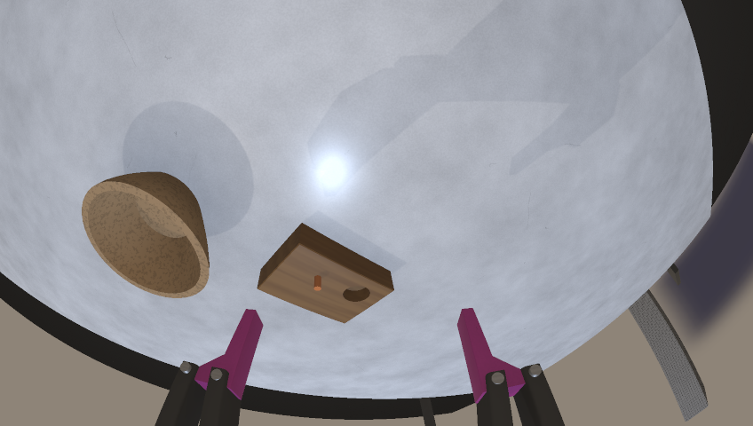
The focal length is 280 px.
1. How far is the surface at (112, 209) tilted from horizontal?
~64°.
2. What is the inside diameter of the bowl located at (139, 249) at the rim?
~7cm.
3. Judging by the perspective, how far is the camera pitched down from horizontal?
~51°.
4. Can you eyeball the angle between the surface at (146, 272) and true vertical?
~21°.
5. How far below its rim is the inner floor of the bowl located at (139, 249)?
~3cm.
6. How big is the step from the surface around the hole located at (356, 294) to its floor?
~1cm.
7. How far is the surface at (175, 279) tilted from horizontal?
~68°.
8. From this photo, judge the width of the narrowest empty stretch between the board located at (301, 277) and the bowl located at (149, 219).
~4cm.
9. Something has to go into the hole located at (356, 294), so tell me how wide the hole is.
~2cm.
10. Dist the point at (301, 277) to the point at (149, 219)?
~10cm.
